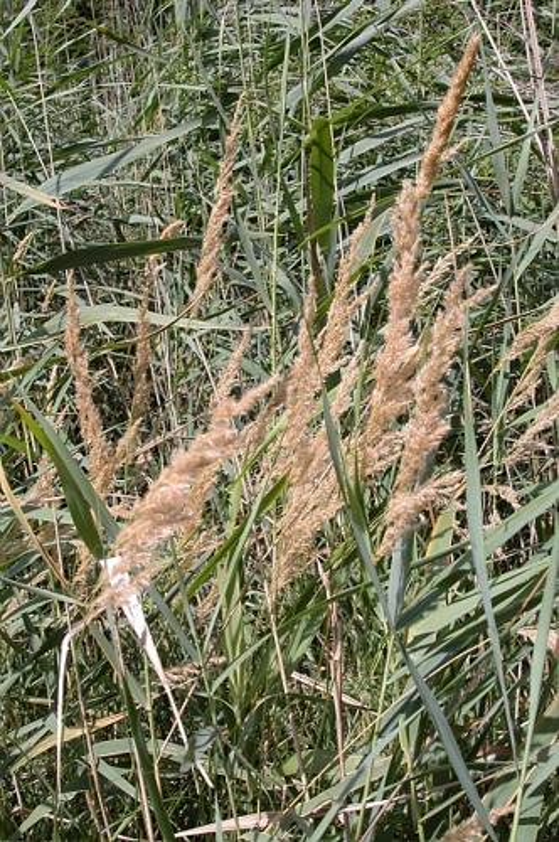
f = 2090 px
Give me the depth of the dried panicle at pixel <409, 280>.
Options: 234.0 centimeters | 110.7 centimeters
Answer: 110.7 centimeters
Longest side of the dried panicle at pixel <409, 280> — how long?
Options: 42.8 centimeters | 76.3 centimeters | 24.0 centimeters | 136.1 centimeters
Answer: 24.0 centimeters
